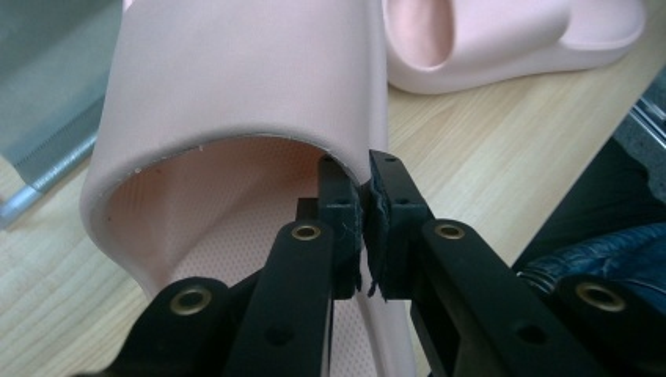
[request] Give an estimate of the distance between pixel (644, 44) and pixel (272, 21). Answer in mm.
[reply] About 400 mm apart.
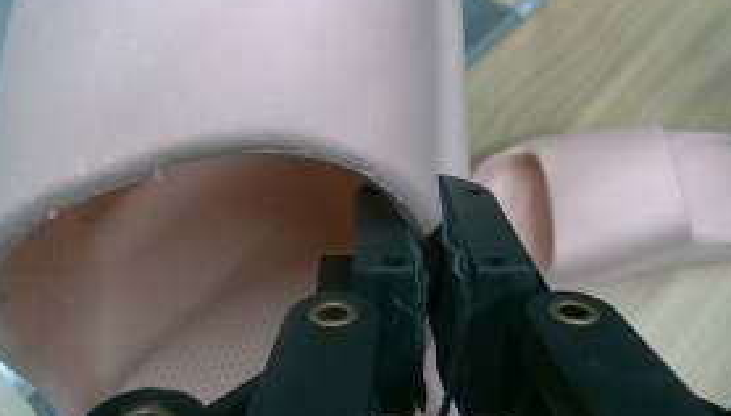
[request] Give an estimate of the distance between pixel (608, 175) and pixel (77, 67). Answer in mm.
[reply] About 298 mm apart.
